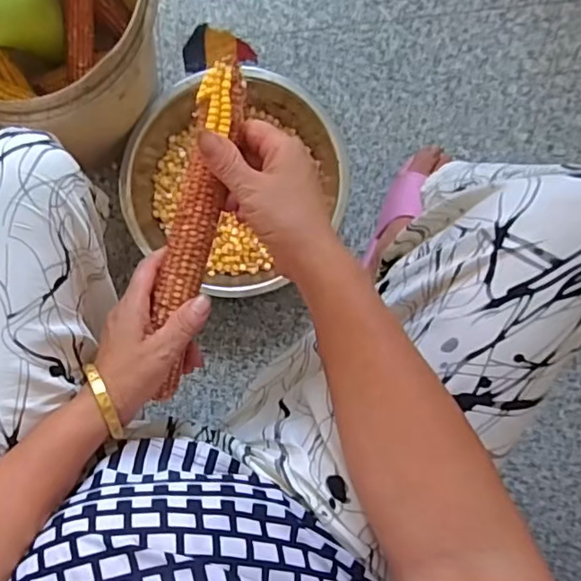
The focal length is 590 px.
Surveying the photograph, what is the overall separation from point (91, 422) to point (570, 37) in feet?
2.73

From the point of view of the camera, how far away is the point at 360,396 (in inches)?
14.42

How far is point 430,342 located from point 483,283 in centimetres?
4.8

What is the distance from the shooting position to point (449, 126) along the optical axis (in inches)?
34.96

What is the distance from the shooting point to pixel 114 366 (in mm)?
391

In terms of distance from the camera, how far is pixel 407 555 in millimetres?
338

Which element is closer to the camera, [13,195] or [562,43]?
[13,195]

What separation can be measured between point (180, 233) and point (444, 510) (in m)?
0.25

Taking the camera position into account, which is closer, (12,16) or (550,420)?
(12,16)

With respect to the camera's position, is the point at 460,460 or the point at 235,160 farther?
the point at 235,160

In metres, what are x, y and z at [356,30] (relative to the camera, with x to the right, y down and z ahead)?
(0.077, -0.342, 0.886)

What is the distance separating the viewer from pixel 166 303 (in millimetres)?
428

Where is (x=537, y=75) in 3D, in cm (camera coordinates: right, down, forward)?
(31.1, -27.3, 90.6)

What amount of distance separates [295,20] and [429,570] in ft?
2.48

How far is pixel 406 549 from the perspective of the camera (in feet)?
1.11

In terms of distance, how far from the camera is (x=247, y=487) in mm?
377

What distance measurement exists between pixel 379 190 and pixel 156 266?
1.627 ft

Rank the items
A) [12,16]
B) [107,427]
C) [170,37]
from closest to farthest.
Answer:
[107,427], [12,16], [170,37]

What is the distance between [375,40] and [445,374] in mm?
618

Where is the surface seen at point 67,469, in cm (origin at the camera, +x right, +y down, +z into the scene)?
(-14.6, 11.8, 35.9)

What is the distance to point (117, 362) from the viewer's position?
0.39 meters

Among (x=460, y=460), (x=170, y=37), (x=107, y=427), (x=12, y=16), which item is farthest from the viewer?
(x=170, y=37)

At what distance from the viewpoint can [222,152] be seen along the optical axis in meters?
0.41
